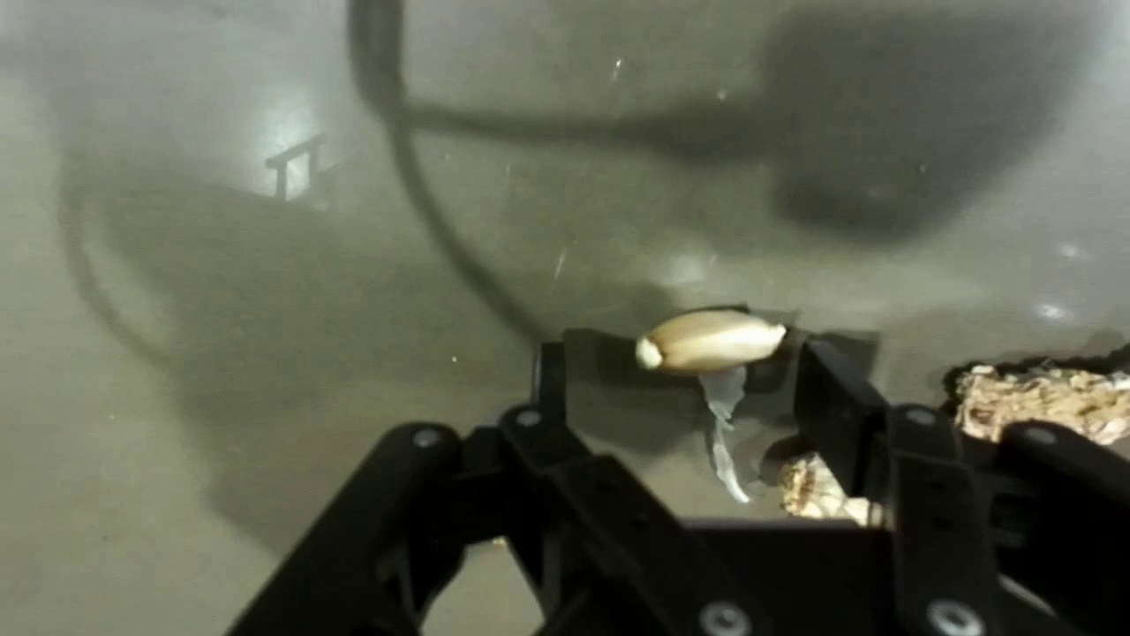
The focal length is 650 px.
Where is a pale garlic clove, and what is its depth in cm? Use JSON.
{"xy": [708, 341], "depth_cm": 16.3}
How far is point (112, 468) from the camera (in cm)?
20.9
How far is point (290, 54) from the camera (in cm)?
14.8
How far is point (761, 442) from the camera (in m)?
0.185
